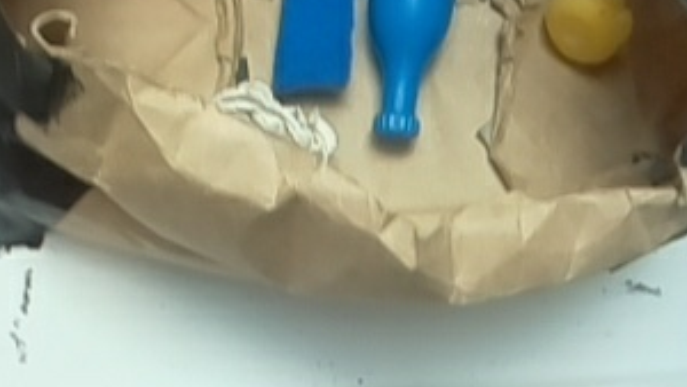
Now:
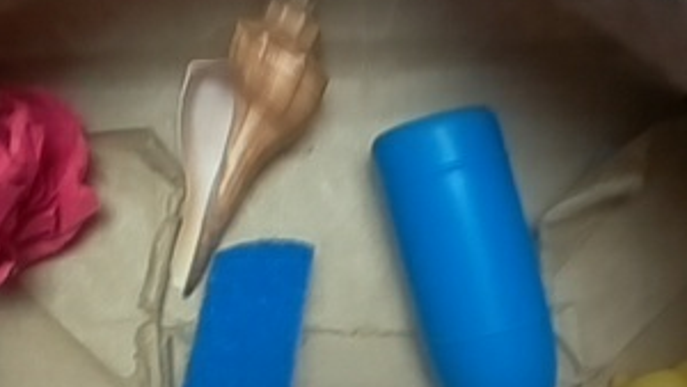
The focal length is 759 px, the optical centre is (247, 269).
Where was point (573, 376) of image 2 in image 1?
[518, 12]
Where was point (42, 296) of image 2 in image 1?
out of view
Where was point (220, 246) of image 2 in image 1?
out of view
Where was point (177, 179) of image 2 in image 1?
out of view
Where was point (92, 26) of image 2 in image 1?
out of view
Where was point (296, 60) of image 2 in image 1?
out of view
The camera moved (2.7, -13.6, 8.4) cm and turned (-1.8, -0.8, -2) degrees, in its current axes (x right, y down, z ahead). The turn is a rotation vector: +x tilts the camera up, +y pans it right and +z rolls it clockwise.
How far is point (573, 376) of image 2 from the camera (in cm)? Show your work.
In image 1: (518, 12)
Lens distortion: small
Corrected for the turn = (518, 12) rotated by (1.8, 0.8, 2) degrees = (542, -6)
Shift in y = -6 − 376 = -382 px
Pixels from centre = -6 − 269 = -275 px
Depth = (focal length × move down − pixels from centre × move ahead) ÷ shift = (759 × (-13.6) − (-275) × 8.4) ÷ (-382) = (-10322.4 − (-2310)) ÷ (-382) = -8012.4 ÷ (-382) = 21.0 cm
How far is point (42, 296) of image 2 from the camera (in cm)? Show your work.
In image 1: out of view, so can't triangulate
Estimated depth ≈ 20.6 cm
